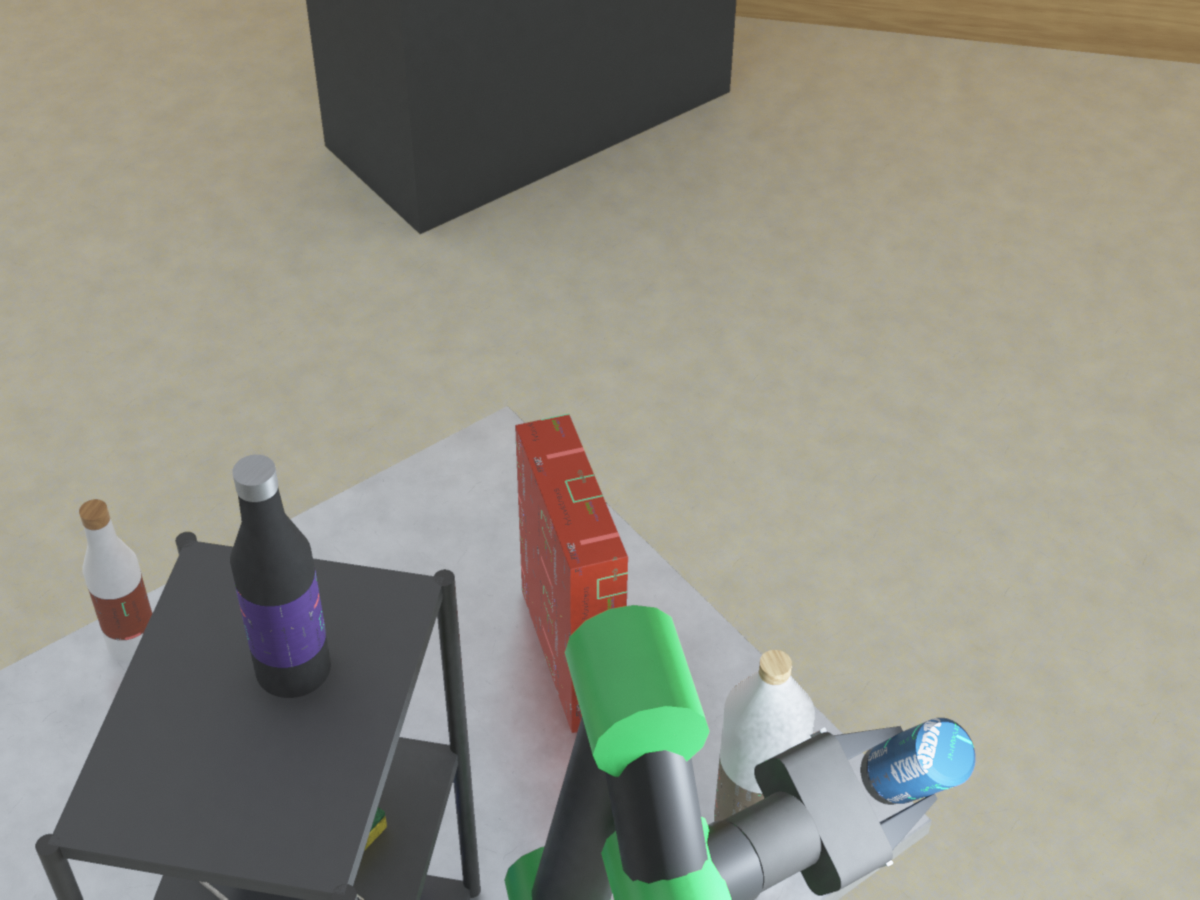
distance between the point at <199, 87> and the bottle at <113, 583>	236 centimetres
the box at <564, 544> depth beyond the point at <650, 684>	41 centimetres
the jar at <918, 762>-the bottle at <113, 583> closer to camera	The jar
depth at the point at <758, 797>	176 centimetres
